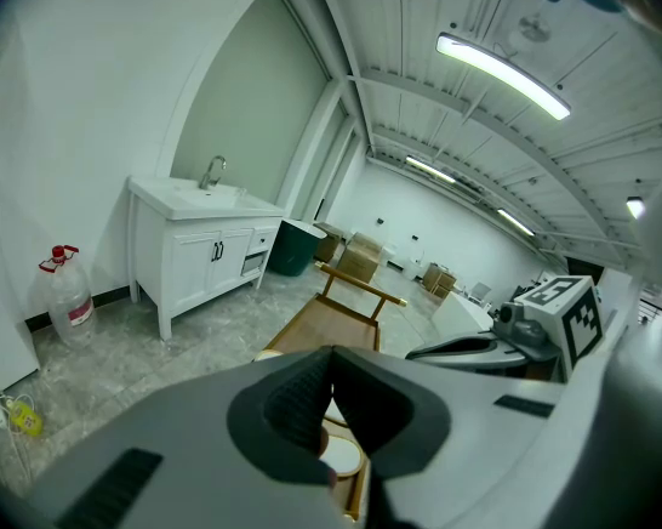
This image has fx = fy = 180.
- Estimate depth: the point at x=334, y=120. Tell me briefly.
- 253 cm or so.
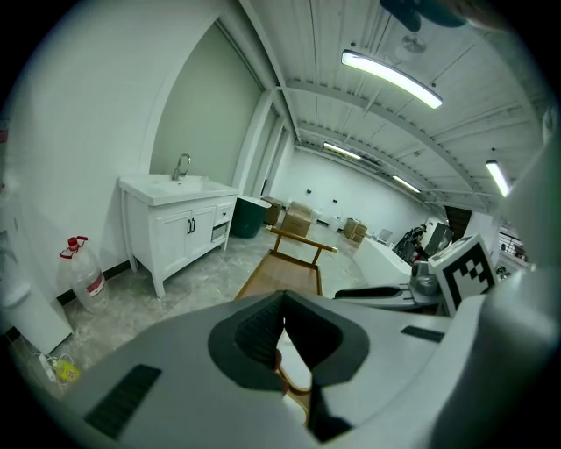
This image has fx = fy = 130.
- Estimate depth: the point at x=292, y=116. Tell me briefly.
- 272 cm or so.
